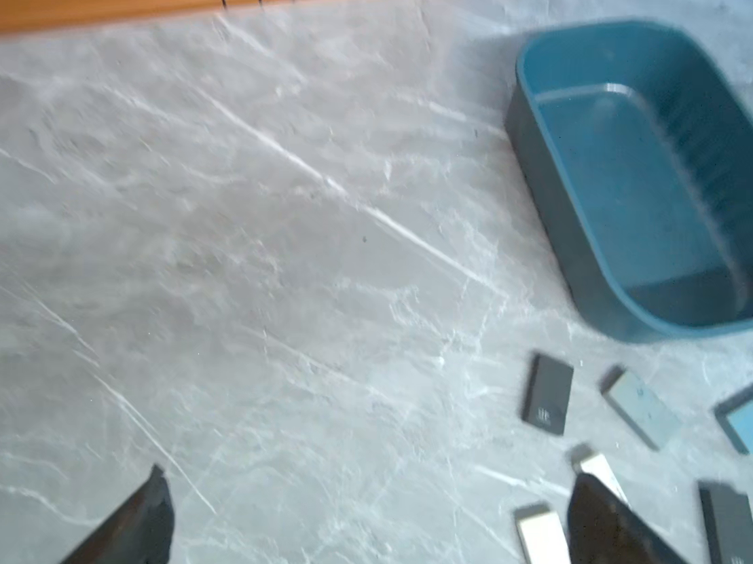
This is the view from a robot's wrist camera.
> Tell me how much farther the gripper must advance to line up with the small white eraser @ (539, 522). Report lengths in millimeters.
110 millimeters
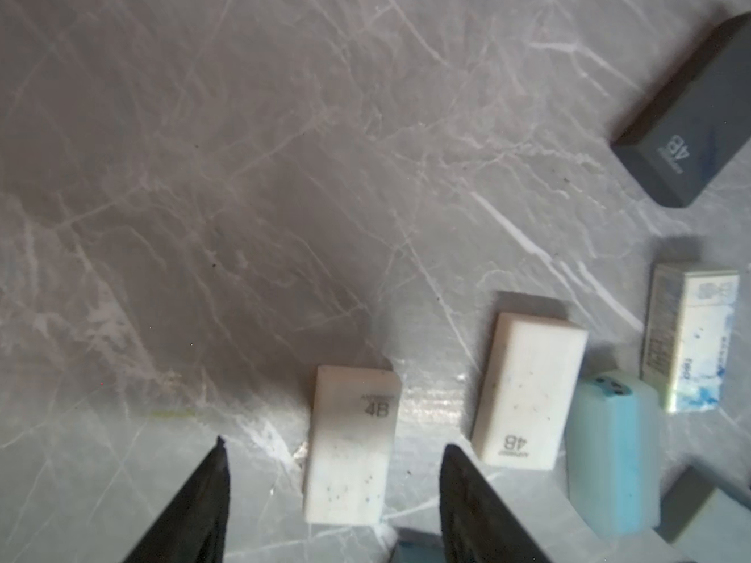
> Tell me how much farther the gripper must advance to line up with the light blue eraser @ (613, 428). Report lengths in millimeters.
16 millimeters
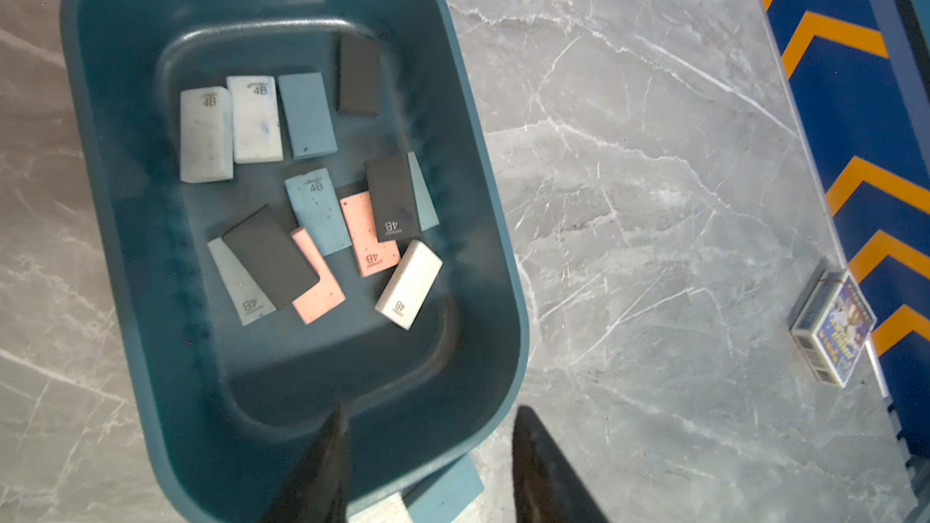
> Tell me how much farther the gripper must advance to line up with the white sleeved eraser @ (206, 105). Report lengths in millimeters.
143 millimeters
